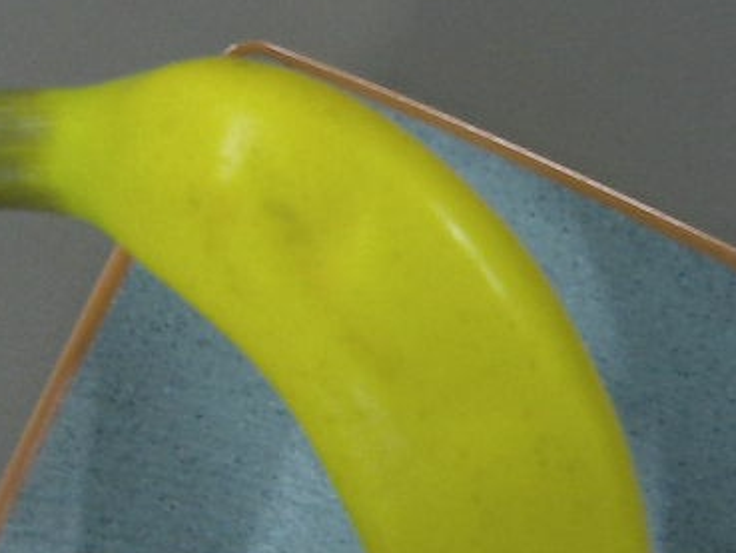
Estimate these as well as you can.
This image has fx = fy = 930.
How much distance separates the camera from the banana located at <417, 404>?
122 mm
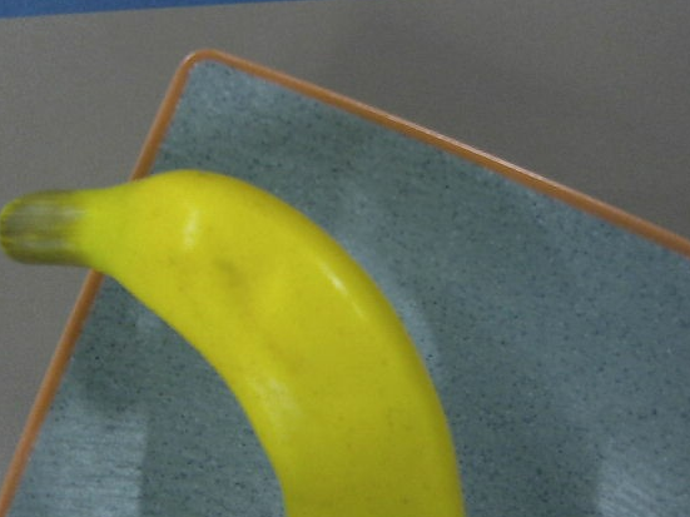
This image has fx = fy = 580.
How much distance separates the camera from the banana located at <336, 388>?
114 mm
